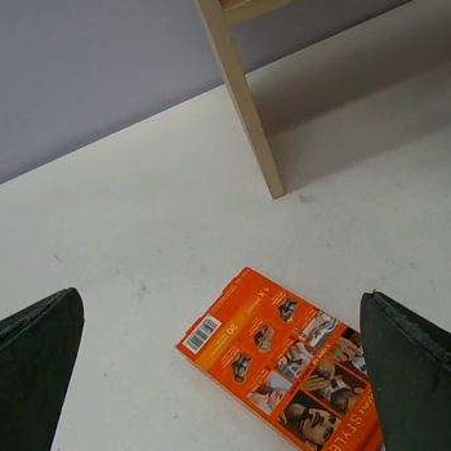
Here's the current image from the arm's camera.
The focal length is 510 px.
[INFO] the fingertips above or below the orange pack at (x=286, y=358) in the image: above
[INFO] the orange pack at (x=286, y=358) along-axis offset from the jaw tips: 0.102 m
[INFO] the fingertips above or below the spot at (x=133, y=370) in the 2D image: above
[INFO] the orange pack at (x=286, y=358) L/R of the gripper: right
